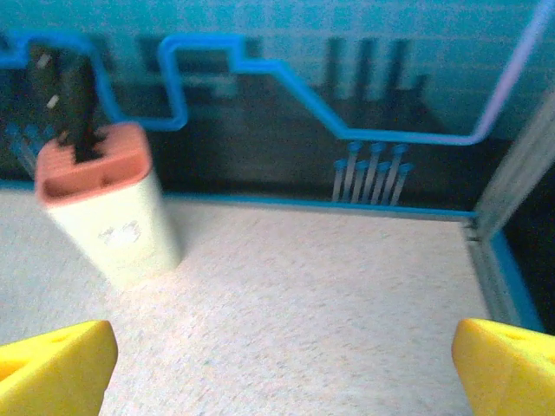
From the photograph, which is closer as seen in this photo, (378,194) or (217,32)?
(217,32)

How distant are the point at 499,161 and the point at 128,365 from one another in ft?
2.095

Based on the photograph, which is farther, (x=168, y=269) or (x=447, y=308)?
(x=168, y=269)

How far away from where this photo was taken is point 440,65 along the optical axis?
0.449 meters

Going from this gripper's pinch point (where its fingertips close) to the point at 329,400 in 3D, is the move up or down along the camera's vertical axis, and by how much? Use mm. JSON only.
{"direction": "down", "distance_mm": 203}

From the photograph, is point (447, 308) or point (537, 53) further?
point (447, 308)

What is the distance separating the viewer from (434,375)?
439 mm

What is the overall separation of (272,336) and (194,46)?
419 mm

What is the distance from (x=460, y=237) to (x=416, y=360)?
0.801ft

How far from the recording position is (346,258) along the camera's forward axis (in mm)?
563

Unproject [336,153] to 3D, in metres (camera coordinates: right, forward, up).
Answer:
(0.096, 0.572, 0.097)

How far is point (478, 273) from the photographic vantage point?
542 mm

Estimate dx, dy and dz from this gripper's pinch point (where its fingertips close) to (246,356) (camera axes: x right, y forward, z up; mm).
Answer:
(-45, 366, -162)

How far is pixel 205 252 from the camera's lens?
22.60 inches

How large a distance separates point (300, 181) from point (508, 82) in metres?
0.342

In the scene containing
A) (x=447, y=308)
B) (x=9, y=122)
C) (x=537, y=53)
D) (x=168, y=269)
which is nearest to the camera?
(x=537, y=53)

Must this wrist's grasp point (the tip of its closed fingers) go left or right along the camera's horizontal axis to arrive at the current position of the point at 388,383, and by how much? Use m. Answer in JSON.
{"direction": "right", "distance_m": 0.141}

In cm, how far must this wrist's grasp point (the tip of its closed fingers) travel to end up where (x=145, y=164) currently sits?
37.7

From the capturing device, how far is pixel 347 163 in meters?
0.585

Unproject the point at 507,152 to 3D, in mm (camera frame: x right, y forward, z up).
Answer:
(363, 533, 94)

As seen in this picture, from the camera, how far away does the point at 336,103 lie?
0.506 m

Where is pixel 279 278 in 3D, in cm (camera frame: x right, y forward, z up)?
(0.1, 53.9, -10.6)

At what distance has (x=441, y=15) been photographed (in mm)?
406

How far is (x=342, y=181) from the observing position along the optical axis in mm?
616

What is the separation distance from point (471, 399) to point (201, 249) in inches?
20.64

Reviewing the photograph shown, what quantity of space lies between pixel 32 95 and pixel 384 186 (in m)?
0.616

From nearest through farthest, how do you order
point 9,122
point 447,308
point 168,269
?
point 447,308, point 168,269, point 9,122
